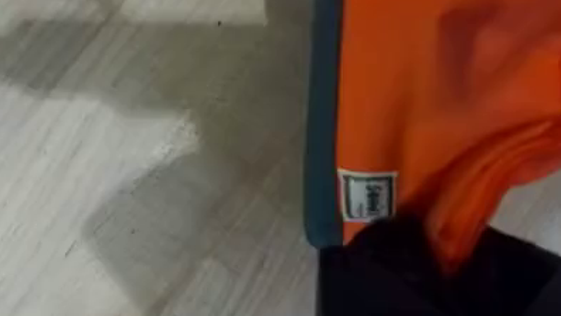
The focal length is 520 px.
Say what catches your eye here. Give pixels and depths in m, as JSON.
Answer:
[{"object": "orange fabric", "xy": [493, 70], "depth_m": 0.145}]

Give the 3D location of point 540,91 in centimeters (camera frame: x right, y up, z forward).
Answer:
(7.3, 1.9, 14.4)

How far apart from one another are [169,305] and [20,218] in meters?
0.071

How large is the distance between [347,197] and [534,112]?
0.207 feet

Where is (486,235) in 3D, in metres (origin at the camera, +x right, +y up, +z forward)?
(0.067, -0.025, 0.164)

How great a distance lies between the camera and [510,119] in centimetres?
14.8

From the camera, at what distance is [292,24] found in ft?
0.775

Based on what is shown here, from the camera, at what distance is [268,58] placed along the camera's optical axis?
9.23 inches

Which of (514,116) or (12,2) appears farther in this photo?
(12,2)

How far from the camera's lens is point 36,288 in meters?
0.217

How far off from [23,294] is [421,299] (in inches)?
6.54

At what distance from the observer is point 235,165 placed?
0.765 feet

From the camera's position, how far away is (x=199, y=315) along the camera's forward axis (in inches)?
9.17

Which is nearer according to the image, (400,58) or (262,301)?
(400,58)

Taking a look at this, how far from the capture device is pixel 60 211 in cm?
21.8

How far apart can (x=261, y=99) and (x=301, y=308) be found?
10.0 centimetres

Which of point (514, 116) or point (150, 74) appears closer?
point (514, 116)

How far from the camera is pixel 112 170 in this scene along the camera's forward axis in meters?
0.222
